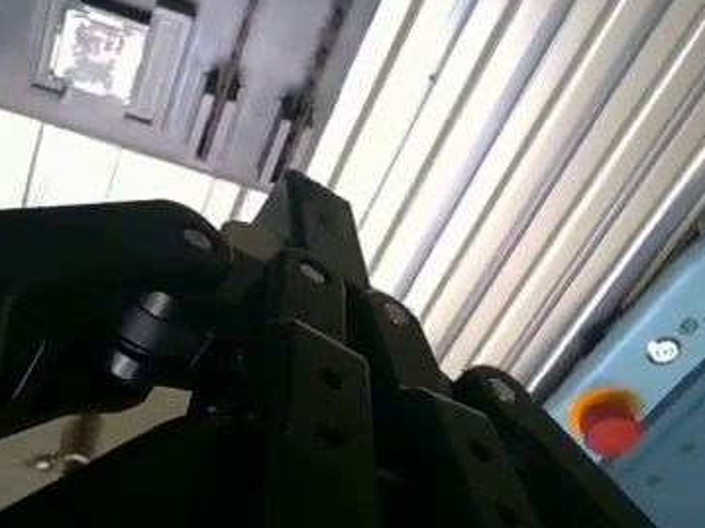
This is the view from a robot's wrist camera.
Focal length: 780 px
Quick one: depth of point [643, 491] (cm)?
48.4 cm.

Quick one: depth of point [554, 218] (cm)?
40.8 cm.

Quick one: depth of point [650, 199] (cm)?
40.7 cm.

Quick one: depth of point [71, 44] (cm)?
32.0 cm.

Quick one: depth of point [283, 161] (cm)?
35.8 cm.

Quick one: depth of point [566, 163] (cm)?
39.2 cm.

